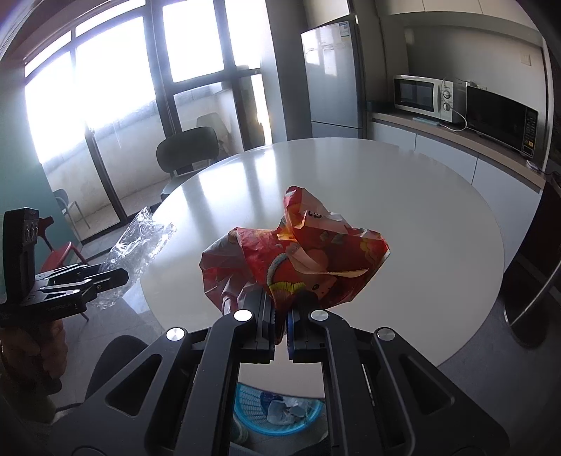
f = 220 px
Input: What's the distance from my viewpoint to the spot at 232,79? No need to be exact.
Output: Roughly 175 cm.
Input: The spot at 362,259 is how far from the spot at 232,79? No need to be exact.
Output: It's about 223 cm.
Input: Nearer to camera: the spot at 228,323, or the spot at 416,325?
Output: The spot at 228,323 sits closer.
Input: which one closer to camera, the spot at 122,189 or the spot at 362,259?
Output: That's the spot at 362,259.
Input: Need depth of the spot at 169,288 from the camera. No need to be exact.
Output: The spot at 169,288 sits about 26 cm away.
Input: If I'm looking through this camera, how far away is the spot at 176,112? No need to be exact.
Output: Roughly 169 cm.
